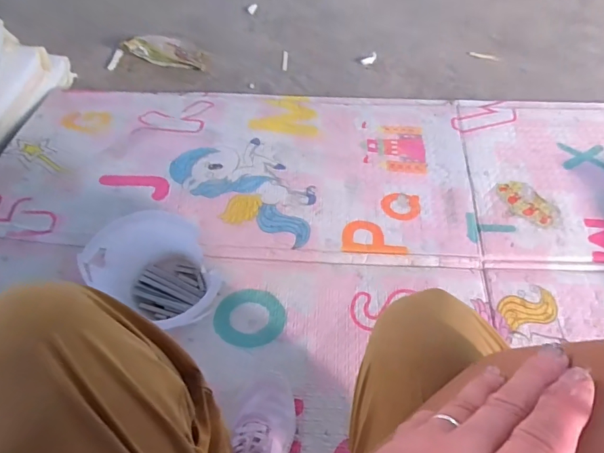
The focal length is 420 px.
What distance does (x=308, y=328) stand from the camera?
0.706m

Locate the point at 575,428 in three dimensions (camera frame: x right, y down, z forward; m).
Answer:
(0.107, 0.079, 0.160)

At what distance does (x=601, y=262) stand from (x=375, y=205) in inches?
16.78

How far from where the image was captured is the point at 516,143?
887 millimetres

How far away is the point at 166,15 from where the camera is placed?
4.474ft

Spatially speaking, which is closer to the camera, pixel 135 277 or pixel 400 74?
pixel 135 277

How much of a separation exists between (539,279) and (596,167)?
29.7cm

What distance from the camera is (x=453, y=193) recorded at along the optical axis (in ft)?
2.711

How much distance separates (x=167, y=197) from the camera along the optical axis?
2.612ft

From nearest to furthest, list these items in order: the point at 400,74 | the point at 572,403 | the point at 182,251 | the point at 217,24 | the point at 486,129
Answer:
the point at 572,403
the point at 182,251
the point at 486,129
the point at 400,74
the point at 217,24

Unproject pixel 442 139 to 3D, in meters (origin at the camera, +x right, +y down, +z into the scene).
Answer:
(0.303, -0.187, 0.895)

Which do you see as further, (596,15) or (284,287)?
(596,15)

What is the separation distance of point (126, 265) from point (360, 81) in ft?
2.204

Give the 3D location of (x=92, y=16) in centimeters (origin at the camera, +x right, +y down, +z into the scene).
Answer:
(-57.4, -57.7, 120.1)

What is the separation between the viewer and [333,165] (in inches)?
33.75

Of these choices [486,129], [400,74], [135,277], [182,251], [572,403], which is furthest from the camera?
[400,74]

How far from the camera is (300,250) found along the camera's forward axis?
0.762 meters

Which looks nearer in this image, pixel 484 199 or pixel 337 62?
pixel 484 199

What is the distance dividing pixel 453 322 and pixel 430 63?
87.0 centimetres

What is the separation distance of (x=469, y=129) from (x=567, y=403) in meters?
0.835

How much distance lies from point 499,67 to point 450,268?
0.584m

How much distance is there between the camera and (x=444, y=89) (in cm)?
98.9

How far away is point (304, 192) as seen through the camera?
0.812m
